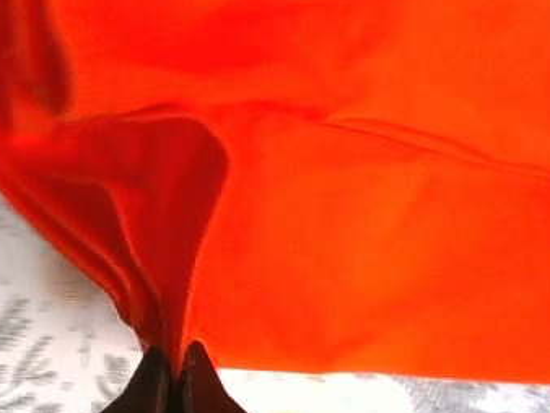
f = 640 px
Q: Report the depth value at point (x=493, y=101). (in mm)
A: About 315 millimeters.
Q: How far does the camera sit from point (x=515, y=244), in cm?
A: About 34.9 centimeters.
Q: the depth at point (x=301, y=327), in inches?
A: About 11.7 inches.
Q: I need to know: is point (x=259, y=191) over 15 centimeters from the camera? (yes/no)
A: Yes.
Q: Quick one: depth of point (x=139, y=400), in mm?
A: About 100 millimeters.
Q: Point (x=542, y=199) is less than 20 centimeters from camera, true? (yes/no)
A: No.
